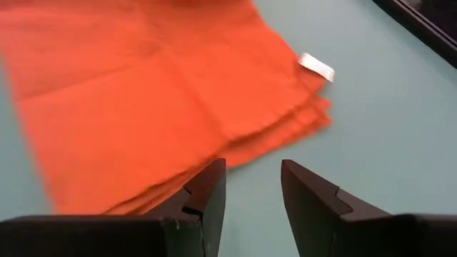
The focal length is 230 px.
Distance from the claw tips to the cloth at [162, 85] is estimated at 0.133 m.
